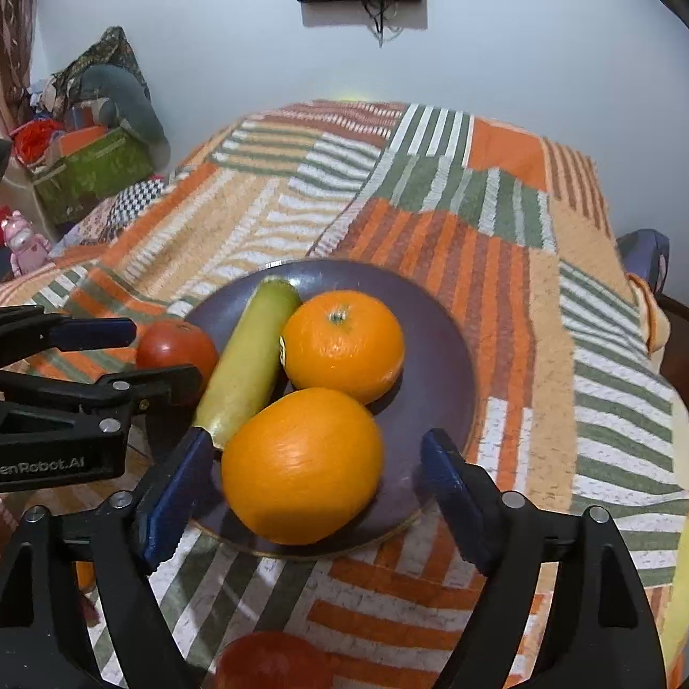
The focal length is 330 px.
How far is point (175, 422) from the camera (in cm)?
17.5
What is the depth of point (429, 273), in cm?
24.5
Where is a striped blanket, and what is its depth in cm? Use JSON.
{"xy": [484, 211], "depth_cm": 28.2}
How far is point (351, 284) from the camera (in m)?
0.219
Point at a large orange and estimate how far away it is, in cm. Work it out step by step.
Location: (343, 341)
Edge pixels: (283, 329), (403, 357)
Size in the image = √((403 − 283)² + (357 − 329)²) = 123 px
Physical size ≈ 6.2 cm
Distance = focal length × physical size / size in the image = 330 × 6.2 / 123 = 16.6 cm
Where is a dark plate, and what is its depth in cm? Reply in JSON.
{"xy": [434, 391], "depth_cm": 16.8}
